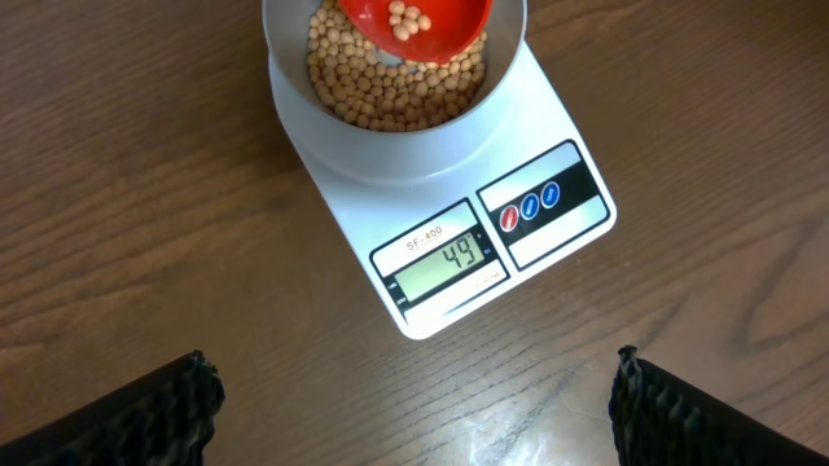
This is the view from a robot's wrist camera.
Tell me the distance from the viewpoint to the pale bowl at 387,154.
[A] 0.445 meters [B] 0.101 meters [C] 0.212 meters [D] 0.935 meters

C

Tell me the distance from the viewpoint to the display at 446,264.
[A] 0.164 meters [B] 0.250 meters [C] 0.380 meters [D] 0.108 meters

B

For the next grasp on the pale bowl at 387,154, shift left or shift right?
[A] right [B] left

B

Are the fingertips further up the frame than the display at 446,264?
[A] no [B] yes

A

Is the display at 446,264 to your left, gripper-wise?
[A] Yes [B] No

B

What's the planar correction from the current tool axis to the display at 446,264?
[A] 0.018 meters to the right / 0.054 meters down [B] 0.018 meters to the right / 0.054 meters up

A

